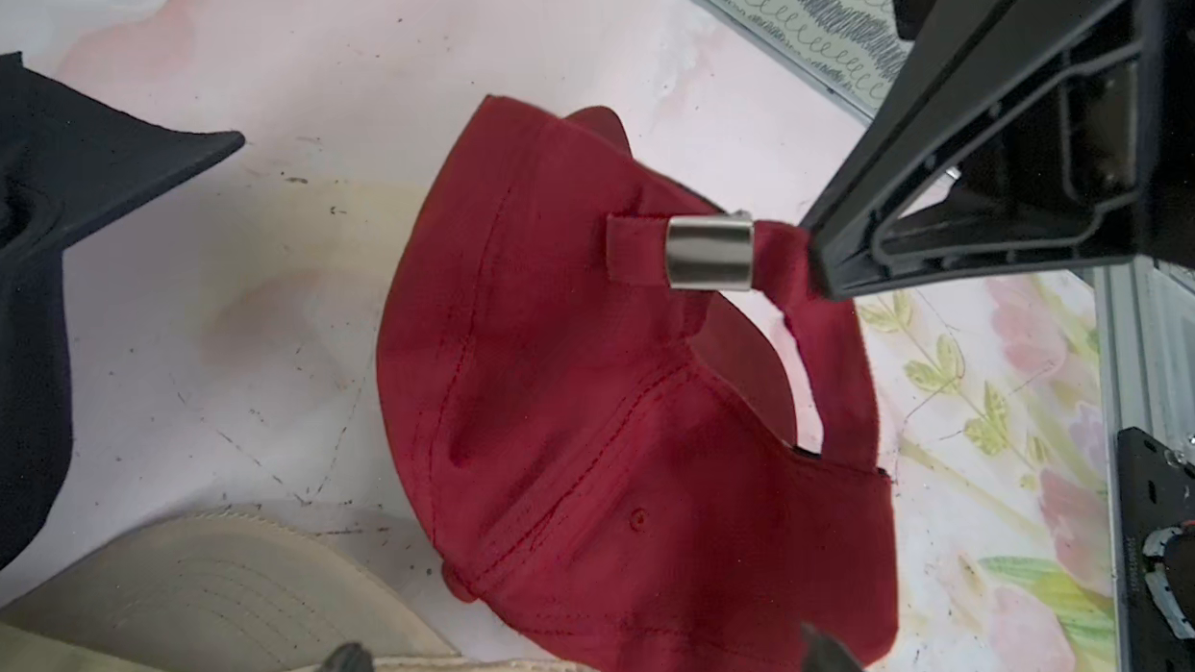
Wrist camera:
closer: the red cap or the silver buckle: the silver buckle
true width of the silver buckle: 2.0 cm
